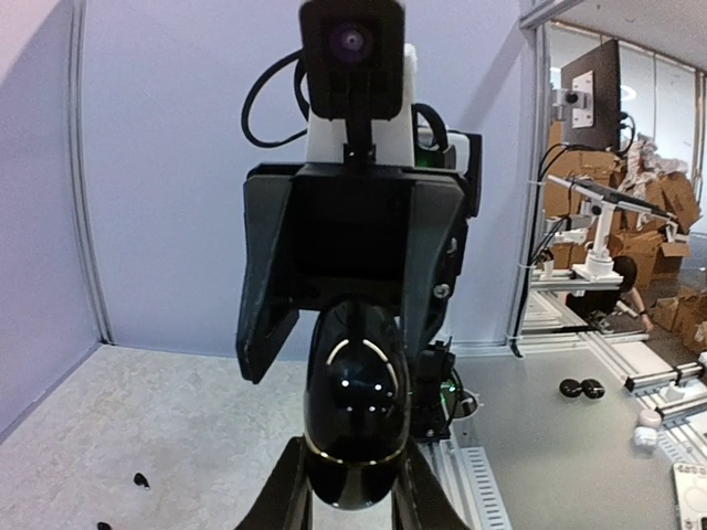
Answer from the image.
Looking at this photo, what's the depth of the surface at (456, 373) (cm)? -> ~72.3 centimetres.
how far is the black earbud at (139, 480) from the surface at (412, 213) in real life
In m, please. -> ~0.556 metres.
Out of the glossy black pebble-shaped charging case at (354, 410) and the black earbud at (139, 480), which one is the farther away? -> The black earbud.
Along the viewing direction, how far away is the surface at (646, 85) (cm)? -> ~316.1 centimetres.
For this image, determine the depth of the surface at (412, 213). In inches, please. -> ~5.2 inches.
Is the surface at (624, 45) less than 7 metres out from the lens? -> Yes.
